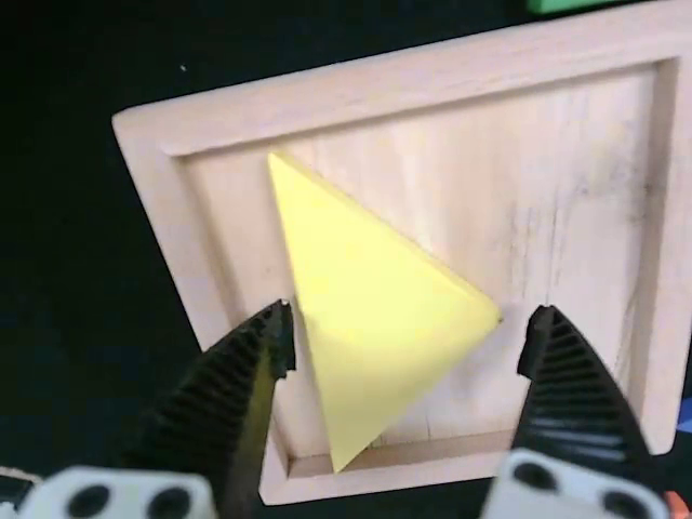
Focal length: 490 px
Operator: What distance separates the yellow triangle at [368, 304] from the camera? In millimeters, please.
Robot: 138 millimetres, roughly.
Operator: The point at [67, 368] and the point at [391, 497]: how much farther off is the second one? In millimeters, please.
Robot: Around 30 millimetres deeper.
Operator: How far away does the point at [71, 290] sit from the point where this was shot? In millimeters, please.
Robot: Roughly 140 millimetres.
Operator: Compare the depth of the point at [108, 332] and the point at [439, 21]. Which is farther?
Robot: the point at [108, 332]
